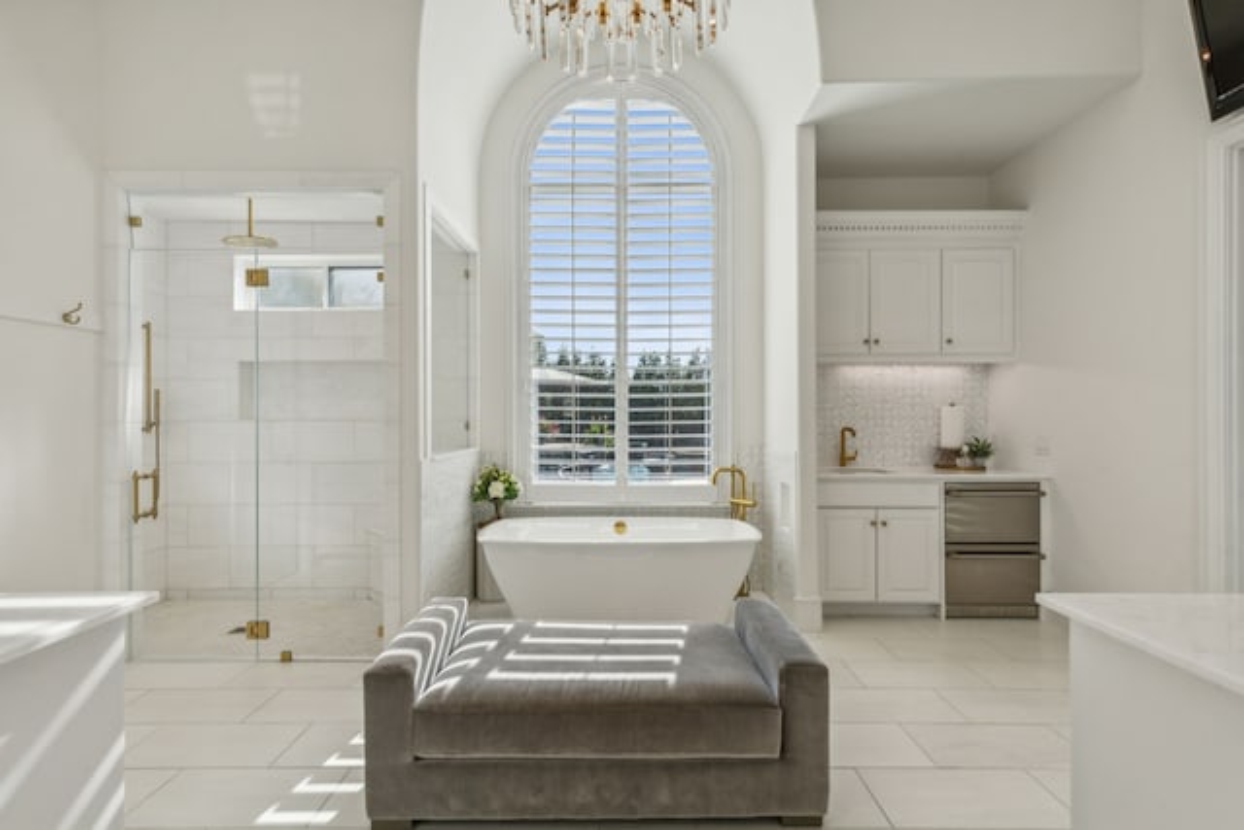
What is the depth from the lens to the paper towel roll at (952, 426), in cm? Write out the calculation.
Edges: (952, 404), (951, 449)
True size parallel to the image plane ≈ 28.3 cm
Apparent size = √((952 - 951)² + (449 - 404)²) = 45 px
Focal length ≈ 900 px
Distance from the camera = focal length × true size / apparent size = 900 × 28.3 / 45 = 566.0 cm
